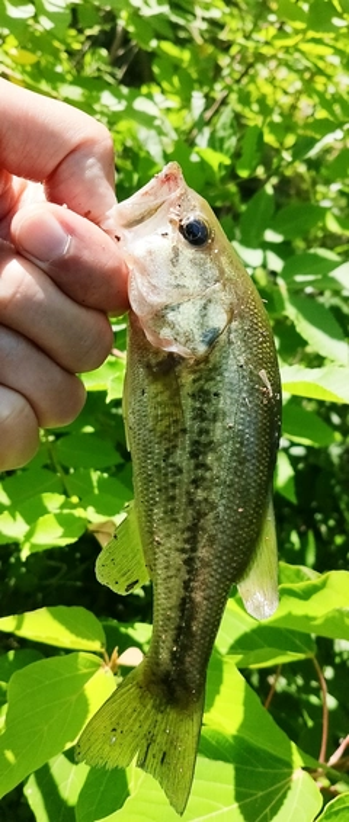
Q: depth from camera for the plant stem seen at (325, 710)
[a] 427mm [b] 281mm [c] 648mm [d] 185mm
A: a
